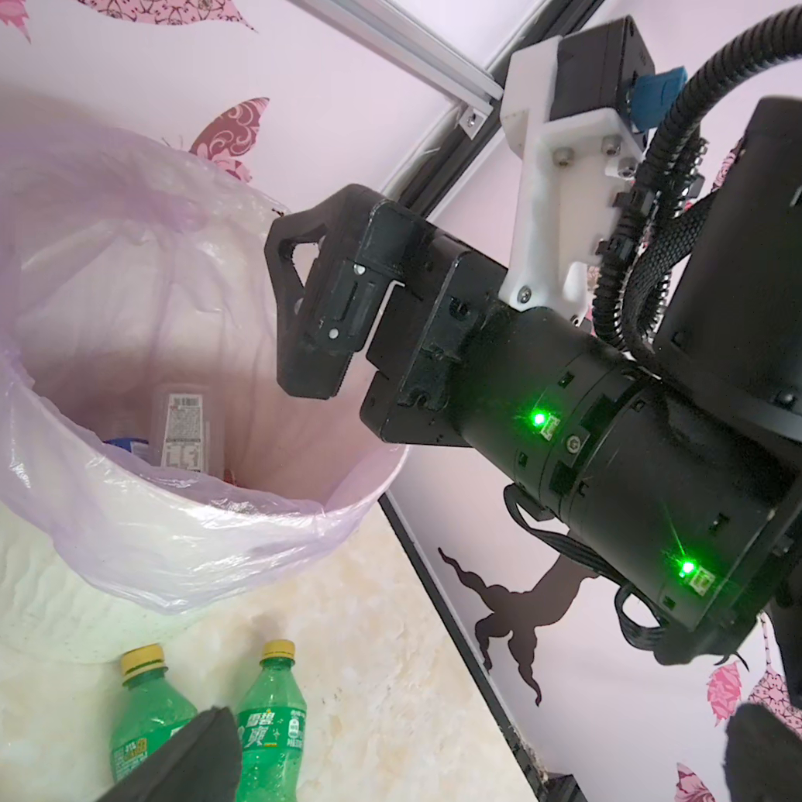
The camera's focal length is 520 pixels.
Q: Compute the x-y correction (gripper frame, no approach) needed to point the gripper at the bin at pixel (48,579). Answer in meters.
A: Go 0.257 m left and 0.122 m down.
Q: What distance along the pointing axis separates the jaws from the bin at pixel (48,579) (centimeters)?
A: 18.7 cm in the pointing direction.
